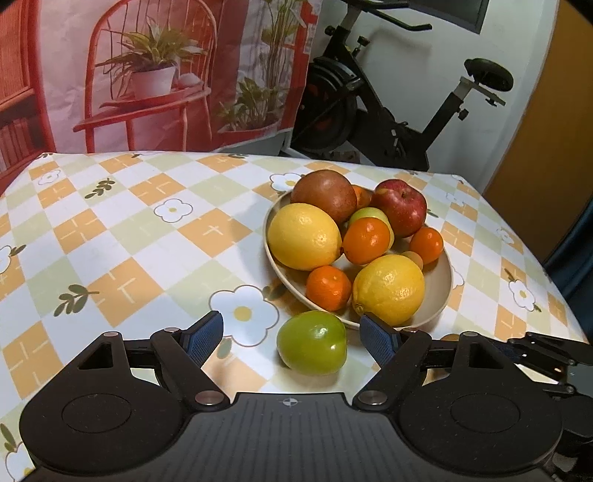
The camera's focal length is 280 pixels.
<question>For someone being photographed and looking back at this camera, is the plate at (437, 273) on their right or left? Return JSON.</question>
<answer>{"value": "left"}</answer>
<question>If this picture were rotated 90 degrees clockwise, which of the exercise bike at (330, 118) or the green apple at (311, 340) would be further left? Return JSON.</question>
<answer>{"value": "the green apple"}</answer>
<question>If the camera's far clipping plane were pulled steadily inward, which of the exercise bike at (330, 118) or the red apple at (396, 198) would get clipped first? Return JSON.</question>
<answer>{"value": "the exercise bike"}</answer>
